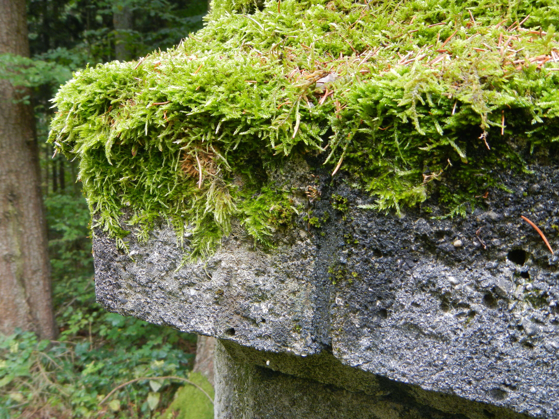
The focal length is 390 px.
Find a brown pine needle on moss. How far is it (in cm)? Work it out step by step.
Position in the image: (539, 233)
Edge pixels: (522, 215), (554, 253)
Span in the image = sqrt((554 - 522)**2 + (253 - 215)**2) = 50 px
True span ~ 1.7 cm
Depth = focal length * true span / span in the image = 390 * 1.7 / 50 = 13.3 cm
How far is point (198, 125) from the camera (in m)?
0.150
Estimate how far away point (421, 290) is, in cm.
14.1
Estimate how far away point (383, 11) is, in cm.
17.4
